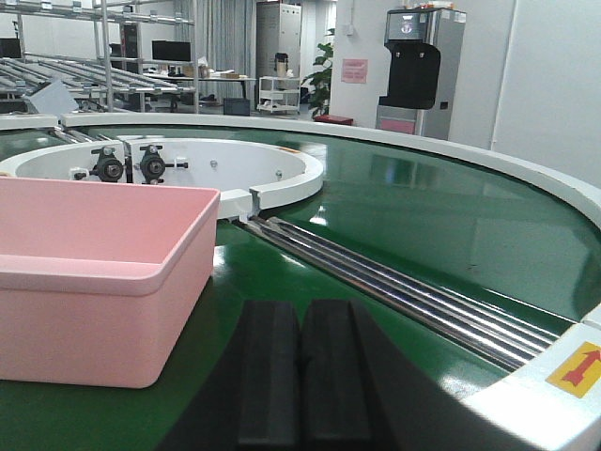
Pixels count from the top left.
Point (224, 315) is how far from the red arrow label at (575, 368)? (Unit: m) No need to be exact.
About 0.31 m apart.
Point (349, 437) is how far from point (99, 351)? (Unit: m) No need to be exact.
About 0.34 m apart.
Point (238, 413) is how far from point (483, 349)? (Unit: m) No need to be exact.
About 0.43 m apart.
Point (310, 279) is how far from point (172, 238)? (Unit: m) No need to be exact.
About 0.18 m apart.
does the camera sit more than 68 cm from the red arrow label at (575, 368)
No.
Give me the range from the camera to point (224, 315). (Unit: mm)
Somewhere near 479 mm.
